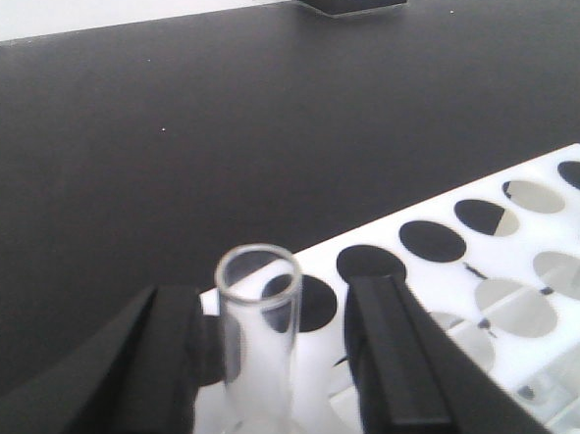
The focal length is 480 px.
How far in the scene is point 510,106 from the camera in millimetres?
483

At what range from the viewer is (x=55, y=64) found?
507 mm

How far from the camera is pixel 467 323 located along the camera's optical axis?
15.1 centimetres

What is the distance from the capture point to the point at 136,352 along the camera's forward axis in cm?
9.0

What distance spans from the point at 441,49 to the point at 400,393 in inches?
23.19

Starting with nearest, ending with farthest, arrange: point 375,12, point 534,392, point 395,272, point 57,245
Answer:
point 395,272 → point 534,392 → point 57,245 → point 375,12

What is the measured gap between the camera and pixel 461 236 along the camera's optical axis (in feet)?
0.60

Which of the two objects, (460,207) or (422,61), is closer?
(460,207)

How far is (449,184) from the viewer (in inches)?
14.74

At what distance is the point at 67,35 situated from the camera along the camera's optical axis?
22.40 inches

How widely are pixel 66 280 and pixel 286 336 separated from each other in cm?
22.5

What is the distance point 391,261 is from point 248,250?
8.8 centimetres

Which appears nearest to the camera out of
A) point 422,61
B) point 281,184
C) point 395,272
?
point 395,272

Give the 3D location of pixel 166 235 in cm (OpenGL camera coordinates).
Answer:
(-8.0, -1.2, -31.3)

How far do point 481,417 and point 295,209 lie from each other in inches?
10.79

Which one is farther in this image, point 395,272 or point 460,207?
point 460,207

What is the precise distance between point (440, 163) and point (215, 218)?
19.1 centimetres

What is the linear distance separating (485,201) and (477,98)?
0.33m

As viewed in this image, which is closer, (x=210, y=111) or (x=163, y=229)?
(x=163, y=229)

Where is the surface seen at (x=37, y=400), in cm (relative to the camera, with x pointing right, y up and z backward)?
(-3.6, -2.6, -7.1)

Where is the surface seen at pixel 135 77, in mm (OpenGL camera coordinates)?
(-160, 144, -492)

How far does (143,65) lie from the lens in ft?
1.70

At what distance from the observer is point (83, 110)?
434 mm
